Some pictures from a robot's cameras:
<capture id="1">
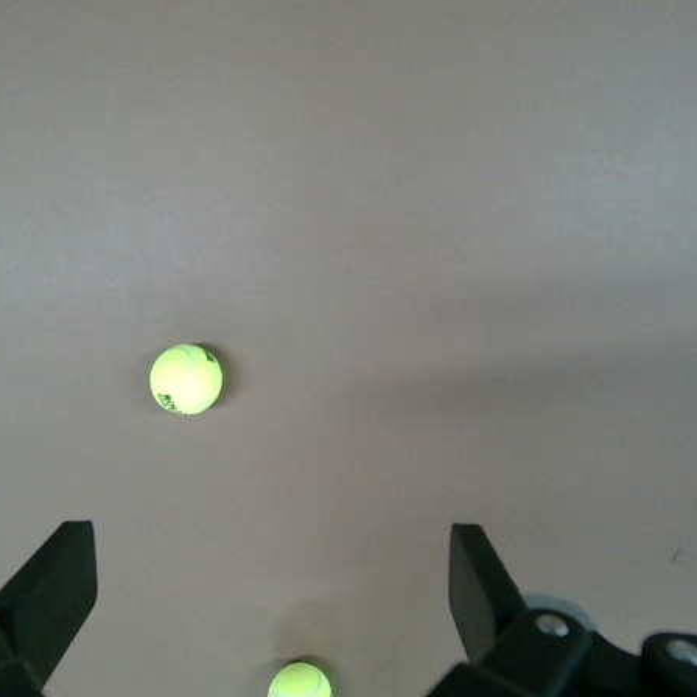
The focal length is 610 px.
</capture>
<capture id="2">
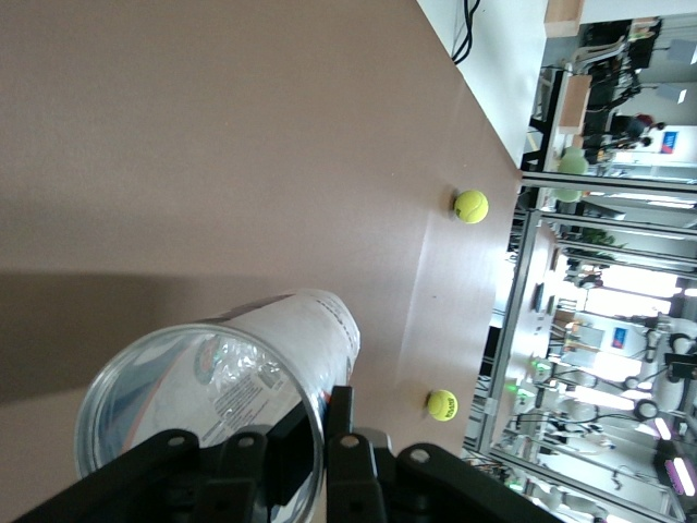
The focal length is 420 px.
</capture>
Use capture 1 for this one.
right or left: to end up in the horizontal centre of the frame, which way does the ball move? right
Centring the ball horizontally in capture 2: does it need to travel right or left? left
